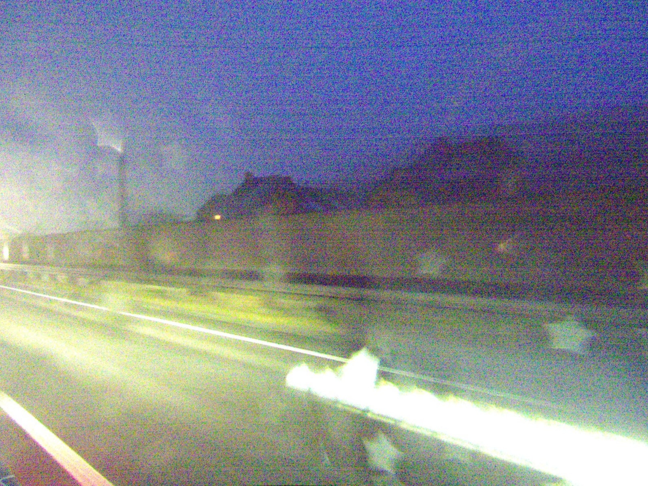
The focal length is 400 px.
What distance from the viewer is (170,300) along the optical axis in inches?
393

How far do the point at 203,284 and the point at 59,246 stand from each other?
1250cm

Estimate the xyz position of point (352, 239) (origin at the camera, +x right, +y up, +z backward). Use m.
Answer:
(0.54, 0.07, -7.83)

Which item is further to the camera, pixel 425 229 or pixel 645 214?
pixel 425 229

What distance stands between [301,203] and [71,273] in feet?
161

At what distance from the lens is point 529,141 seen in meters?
5.98

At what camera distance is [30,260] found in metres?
20.2

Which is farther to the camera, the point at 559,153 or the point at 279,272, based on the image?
the point at 279,272

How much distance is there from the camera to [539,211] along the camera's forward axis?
597cm

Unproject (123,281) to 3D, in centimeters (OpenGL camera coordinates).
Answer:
(-578, -108, -1128)

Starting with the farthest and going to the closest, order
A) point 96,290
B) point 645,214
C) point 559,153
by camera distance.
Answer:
point 96,290, point 559,153, point 645,214

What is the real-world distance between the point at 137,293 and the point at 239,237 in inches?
164

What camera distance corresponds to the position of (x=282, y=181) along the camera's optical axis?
56872mm

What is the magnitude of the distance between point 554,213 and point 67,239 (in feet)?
59.5

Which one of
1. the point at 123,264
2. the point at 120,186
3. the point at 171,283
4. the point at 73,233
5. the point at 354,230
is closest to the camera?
the point at 354,230

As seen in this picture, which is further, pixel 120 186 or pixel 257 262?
pixel 120 186

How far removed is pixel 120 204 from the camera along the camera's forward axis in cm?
2458

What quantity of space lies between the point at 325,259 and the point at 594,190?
4.52 metres

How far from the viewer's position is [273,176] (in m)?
57.4

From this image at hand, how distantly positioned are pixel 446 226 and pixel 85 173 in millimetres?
5335

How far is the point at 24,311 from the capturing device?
30.4 feet

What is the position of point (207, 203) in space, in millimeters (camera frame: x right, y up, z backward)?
(-17105, 5635, -57929)

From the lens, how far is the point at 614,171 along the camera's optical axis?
212 inches
